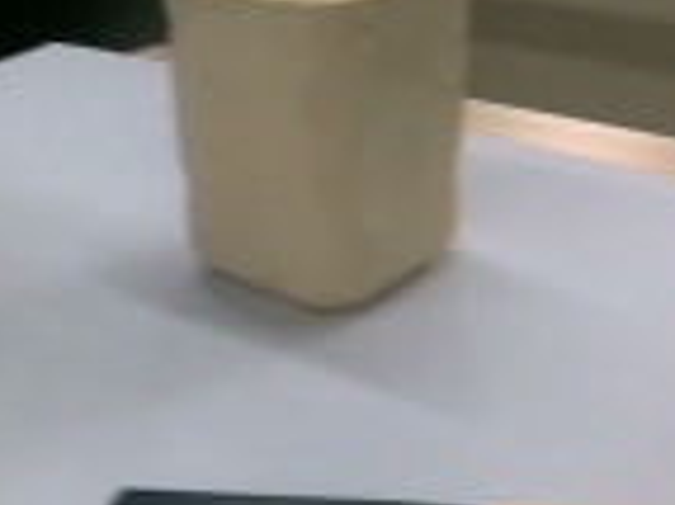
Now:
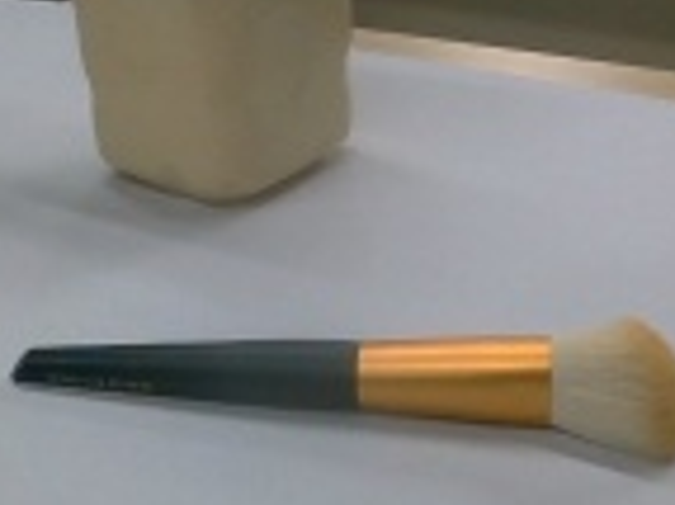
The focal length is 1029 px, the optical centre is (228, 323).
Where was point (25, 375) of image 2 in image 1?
out of view
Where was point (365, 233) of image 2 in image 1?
[476, 356]
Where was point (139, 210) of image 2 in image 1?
[235, 313]
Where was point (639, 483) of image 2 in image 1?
out of view
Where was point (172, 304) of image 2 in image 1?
[273, 434]
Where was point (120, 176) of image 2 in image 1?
[213, 273]
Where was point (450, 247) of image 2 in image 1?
[570, 378]
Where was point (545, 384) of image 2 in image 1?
out of view
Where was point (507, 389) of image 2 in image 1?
out of view
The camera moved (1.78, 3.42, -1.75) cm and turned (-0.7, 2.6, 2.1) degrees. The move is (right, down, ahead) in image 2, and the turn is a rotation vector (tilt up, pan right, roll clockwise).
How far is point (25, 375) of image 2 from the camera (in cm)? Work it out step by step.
In image 1: out of view, so can't triangulate
Estimated depth: about 28.5 cm
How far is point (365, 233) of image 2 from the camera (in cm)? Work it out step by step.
In image 1: (476, 356)
Lens distortion: small
Corrected for the turn = (476, 356) rotated by (0.7, -2.6, -2.1) degrees = (428, 335)
Disparity in y = 335 - 233 = 102 px
Pixels from centre = 335 - 323 = 12 px
Depth = (focal length * move down - pixels from centre * move ahead) / disparity = (1029 * 3.42 - 12 * (-1.75)) / 102 = (3519.18 - (-21)) / 102 = 3540.18 / 102 = 34.7 cm
